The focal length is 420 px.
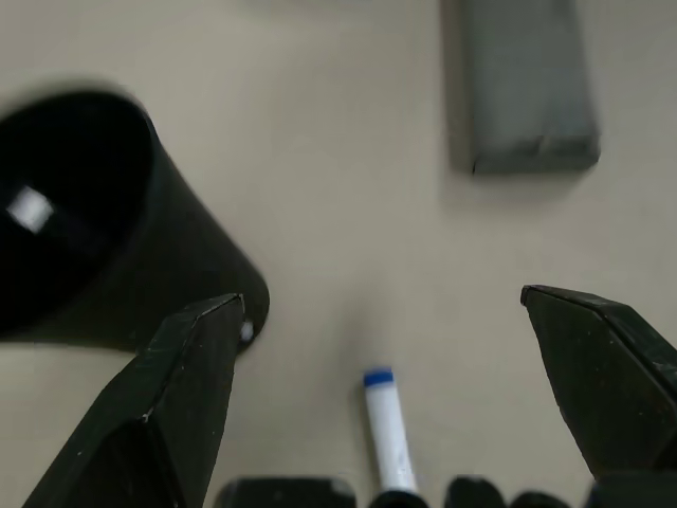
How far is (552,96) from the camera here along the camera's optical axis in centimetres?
19.2

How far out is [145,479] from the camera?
6.1 cm

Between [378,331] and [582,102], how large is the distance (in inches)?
5.59

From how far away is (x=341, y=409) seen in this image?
17.8 centimetres

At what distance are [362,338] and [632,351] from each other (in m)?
0.129

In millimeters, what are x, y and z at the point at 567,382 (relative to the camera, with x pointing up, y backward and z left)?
(-26, -84, -47)

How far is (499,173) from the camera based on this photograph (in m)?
0.203

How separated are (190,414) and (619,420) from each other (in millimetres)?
71

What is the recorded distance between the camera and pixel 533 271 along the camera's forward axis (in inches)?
7.20

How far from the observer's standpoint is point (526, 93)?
193 mm

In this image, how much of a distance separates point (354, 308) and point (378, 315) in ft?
0.037

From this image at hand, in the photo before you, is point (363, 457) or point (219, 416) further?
point (363, 457)

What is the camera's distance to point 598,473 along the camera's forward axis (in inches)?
2.97

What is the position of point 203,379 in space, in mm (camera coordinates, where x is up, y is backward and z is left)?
(-22, -74, 24)

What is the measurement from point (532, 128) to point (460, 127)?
0.040m

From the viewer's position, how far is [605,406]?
0.235ft

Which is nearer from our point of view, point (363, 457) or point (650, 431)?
point (650, 431)

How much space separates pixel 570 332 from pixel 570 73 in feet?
0.541

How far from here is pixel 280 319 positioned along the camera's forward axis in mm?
196

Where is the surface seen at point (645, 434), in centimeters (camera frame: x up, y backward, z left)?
(-2.7, -6.3, -4.7)
